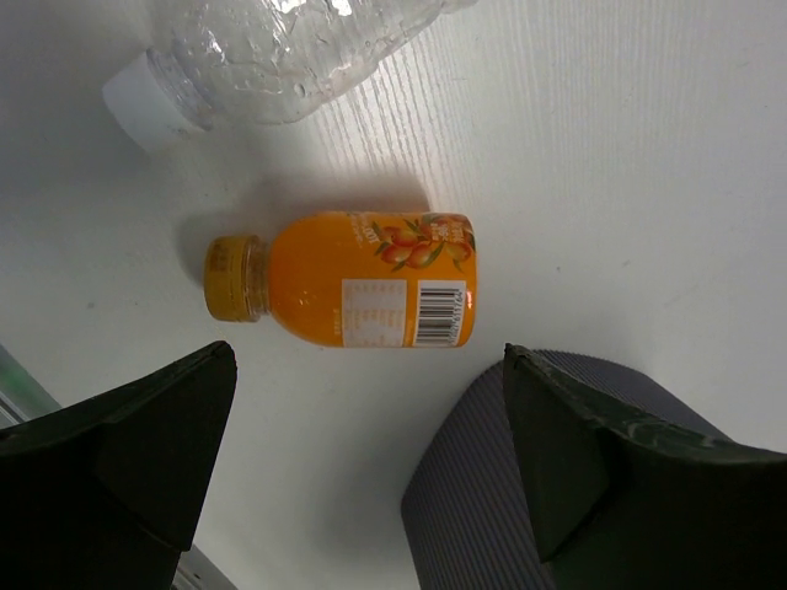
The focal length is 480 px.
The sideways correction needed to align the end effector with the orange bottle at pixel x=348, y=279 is 9 millimeters to the left.
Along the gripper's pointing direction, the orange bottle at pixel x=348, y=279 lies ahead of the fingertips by 49 millimeters.
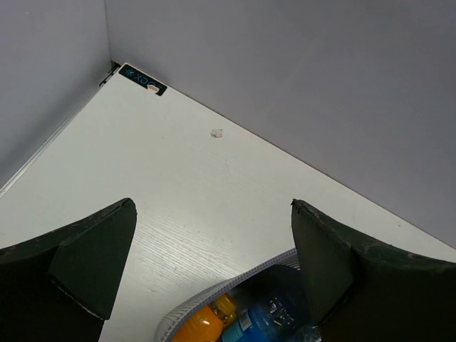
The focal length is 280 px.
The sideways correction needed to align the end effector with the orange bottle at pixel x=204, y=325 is 20 millimeters to the left.
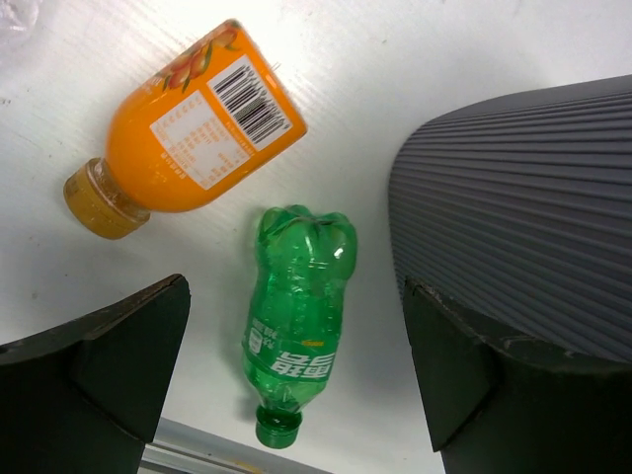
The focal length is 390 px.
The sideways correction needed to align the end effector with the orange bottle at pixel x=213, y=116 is 35 millimeters to the left.
